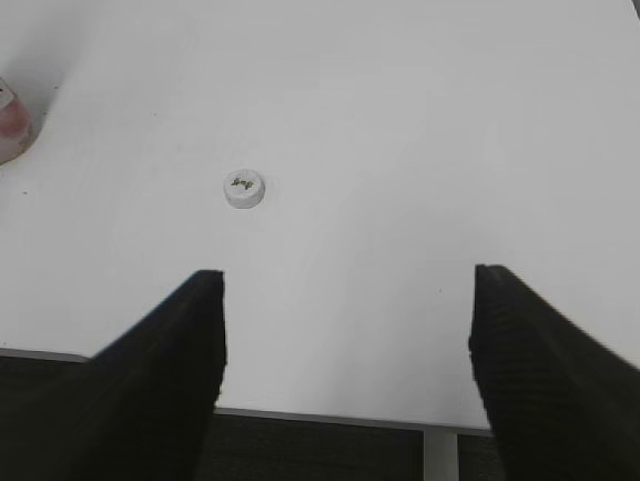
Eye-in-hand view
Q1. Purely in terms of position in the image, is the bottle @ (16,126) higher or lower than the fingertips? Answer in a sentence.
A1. The bottle @ (16,126) is higher in the image.

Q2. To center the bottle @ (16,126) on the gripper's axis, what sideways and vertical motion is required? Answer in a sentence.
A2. The alignment correction needed for the bottle @ (16,126) in the end effector's frame is 10.0 inches left and 2.1 inches down.

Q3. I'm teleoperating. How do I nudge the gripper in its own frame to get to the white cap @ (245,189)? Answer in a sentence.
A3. Go 3.0 inches left, 3.6 inches down and 10.8 inches forward.

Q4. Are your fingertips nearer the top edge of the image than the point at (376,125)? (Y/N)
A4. N.

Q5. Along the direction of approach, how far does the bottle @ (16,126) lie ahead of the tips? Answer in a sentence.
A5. I'd say 12.4 inches.

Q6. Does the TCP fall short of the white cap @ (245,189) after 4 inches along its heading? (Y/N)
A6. Y.

